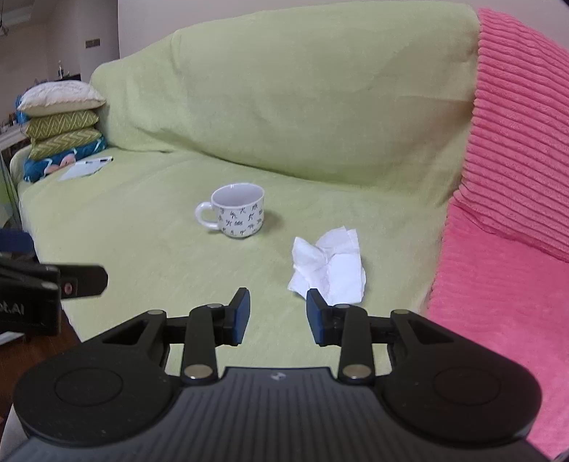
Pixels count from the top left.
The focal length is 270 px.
[request] Depth-wise, the spot at pixel (272, 65) or the spot at pixel (171, 268): which comes first?
[reply] the spot at pixel (171, 268)
[request] How far are the spot at pixel (100, 213) and the spot at pixel (272, 65) from each other? A rough figure will do.
[reply] roughly 56 cm
[request] What's the as-the-crow-flies distance from the spot at pixel (155, 129) to the spot at pixel (439, 256)? A rough figure will do.
[reply] roughly 103 cm
[request] How far apart, point to point, are the spot at pixel (171, 268) and the spot at pixel (363, 158)? A rough figure will do.
[reply] roughly 45 cm
[request] What depth would a depth sensor at the camera report for the spot at pixel (439, 256)? A rough figure will do.
[reply] roughly 41 cm
[request] Which is closest to the camera between the spot at pixel (443, 163) and the spot at pixel (363, 158)?
[reply] the spot at pixel (443, 163)
